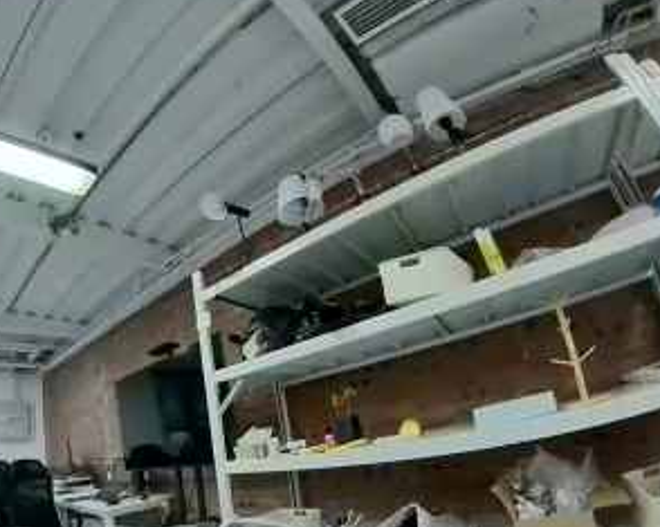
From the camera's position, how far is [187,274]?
8.619ft

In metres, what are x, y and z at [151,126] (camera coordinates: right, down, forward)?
(-0.953, -0.843, 1.792)

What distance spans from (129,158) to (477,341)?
2.17 m

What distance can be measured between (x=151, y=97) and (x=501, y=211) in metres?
1.63

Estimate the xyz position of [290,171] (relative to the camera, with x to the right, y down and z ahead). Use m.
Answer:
(-0.261, -0.665, 2.519)

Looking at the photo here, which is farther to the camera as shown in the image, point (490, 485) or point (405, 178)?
point (405, 178)

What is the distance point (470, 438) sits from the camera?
2.995ft

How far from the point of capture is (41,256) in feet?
7.32

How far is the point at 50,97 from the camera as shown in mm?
1347

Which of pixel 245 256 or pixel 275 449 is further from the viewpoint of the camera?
pixel 245 256

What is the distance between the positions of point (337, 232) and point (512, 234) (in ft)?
2.92

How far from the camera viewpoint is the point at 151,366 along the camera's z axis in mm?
1935

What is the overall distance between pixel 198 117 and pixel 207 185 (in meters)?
0.58

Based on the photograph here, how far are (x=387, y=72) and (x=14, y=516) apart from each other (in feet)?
11.38

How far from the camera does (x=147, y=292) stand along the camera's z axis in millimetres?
2664

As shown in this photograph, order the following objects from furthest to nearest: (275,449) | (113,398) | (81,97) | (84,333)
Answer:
(84,333), (113,398), (81,97), (275,449)

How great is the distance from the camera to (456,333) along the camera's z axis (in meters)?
1.62

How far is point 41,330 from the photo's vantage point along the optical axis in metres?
2.90

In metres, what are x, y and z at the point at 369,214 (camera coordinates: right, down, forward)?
(0.143, -0.179, 1.309)

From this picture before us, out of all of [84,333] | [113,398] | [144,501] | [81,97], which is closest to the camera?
[81,97]

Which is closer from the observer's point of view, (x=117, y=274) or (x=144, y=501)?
(x=144, y=501)

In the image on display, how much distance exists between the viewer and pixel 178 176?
2193 mm

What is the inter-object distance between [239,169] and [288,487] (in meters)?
2.11
